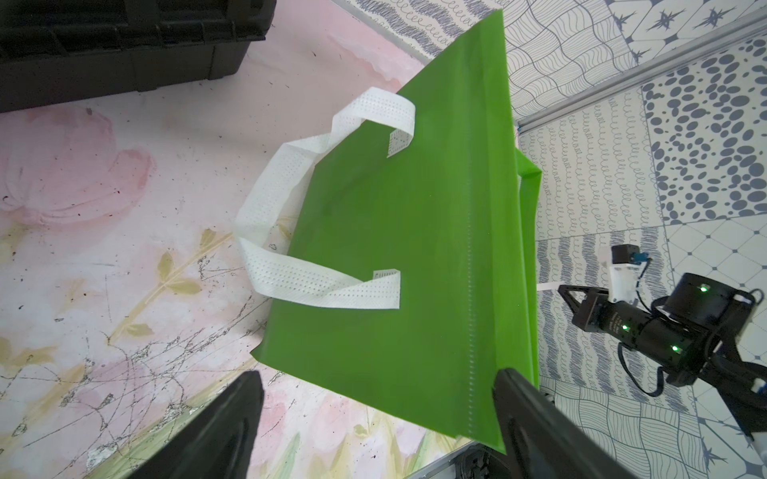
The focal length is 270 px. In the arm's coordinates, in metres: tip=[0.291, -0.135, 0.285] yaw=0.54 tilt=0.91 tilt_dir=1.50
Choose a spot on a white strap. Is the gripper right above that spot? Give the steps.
White strap: at (289, 278)
Spot straight below the gripper: (239, 328)
Offset right in the picture: about -0.009 m (measured in the arm's xy plane; from this camera angle, the point appears right of the landing spot)
Offset up in the picture: about 0.041 m
Picture right, in the arm's axes = (cos(yaw), sin(yaw)) = (cos(0.54), sin(0.54)) = (0.858, 0.514)
Picture up, in the arm's axes = (-sin(yaw), cos(yaw)) = (-0.514, 0.858)
Move = offset right * picture right + offset up * picture up = -0.009 * (0.858, 0.514) + 0.041 * (-0.514, 0.858) = (-0.029, 0.031) m
Target = tip + move = (0.291, -0.135) + (-0.029, 0.031) = (0.262, -0.104) m
Distance to move = sqrt((-0.029)^2 + 0.031^2) = 0.042 m
Lined up (within 0.02 m)? 0.042 >= 0.02, so no
